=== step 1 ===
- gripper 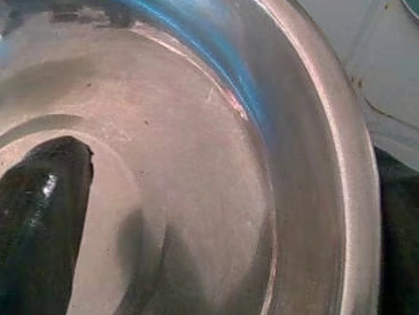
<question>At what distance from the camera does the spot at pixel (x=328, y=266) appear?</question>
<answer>7.5 cm</answer>
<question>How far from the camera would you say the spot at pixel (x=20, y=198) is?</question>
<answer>6.9 cm</answer>
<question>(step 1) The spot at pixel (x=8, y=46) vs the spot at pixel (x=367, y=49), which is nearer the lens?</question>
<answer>the spot at pixel (x=367, y=49)</answer>
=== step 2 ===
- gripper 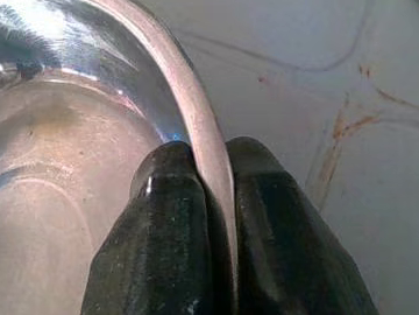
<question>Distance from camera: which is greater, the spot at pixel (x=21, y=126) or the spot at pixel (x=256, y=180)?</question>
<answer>the spot at pixel (x=21, y=126)</answer>
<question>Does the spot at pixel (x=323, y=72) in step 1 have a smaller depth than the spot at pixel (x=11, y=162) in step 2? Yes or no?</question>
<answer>yes</answer>
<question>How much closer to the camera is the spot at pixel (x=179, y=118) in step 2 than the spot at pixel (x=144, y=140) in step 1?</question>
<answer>4.4 cm</answer>
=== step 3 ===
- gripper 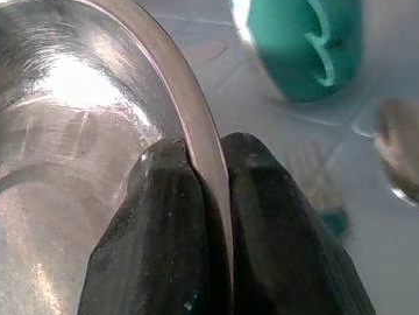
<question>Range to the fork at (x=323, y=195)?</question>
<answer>24.4 cm</answer>
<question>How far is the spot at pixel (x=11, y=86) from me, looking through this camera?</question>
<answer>15.8 cm</answer>
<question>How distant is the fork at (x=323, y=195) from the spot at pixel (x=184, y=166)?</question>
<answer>17.7 cm</answer>
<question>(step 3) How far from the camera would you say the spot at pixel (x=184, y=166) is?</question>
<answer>7.8 cm</answer>
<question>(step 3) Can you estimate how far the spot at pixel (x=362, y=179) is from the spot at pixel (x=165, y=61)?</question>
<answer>18.1 cm</answer>
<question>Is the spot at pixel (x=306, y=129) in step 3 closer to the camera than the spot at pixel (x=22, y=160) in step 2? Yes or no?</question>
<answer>no</answer>
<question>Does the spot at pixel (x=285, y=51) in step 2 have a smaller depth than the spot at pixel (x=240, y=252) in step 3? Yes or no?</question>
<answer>no</answer>
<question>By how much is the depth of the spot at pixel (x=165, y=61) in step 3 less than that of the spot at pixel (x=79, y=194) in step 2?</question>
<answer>4.1 cm</answer>
